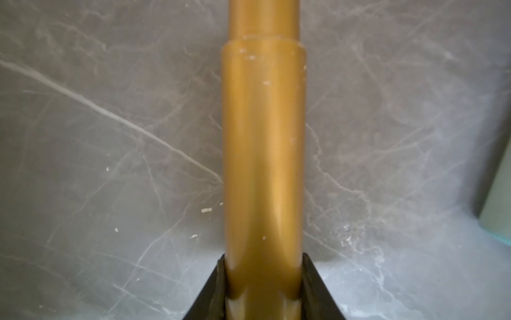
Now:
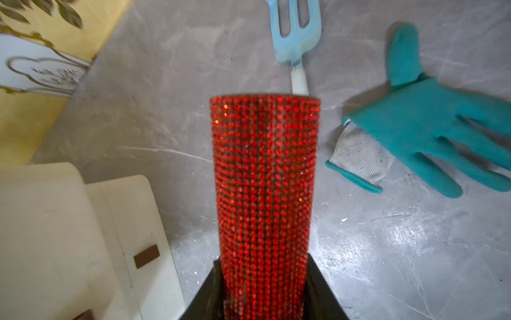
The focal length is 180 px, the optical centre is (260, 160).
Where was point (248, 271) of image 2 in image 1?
moved
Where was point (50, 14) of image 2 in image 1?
out of view
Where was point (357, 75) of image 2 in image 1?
out of view
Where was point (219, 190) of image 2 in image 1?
moved
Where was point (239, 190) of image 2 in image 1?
moved
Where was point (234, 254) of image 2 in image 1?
moved
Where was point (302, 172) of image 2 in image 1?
moved
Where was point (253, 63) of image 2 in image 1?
out of view
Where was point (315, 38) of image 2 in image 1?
out of view
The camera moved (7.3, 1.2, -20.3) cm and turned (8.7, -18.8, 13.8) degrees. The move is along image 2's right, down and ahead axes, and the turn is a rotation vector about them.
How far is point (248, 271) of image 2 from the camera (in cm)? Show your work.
Same point in image 1: it moved, so can't triangulate
Depth by eye: about 6.4 cm
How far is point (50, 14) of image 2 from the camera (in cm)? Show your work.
Same point in image 1: out of view, so can't triangulate
Depth by eye: about 30.6 cm
